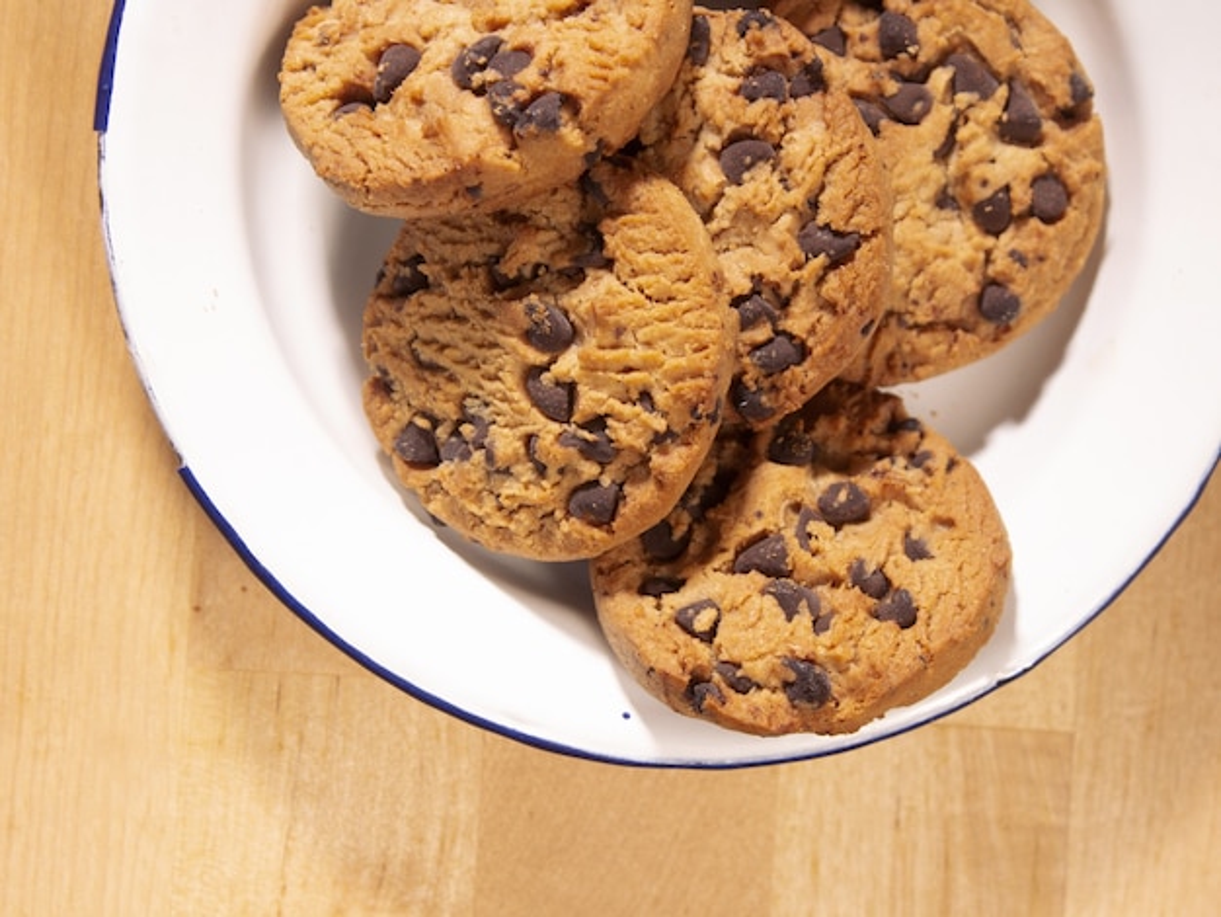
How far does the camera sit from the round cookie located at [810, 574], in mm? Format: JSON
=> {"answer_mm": 321}
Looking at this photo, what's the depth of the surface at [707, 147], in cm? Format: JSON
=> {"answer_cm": 31.2}
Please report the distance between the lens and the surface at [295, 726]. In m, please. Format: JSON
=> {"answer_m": 0.365}
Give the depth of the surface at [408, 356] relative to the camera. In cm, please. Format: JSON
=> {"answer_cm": 32.2}
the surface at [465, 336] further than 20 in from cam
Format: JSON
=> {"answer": false}
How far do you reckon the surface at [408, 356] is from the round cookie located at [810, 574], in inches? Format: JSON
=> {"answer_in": 2.9}
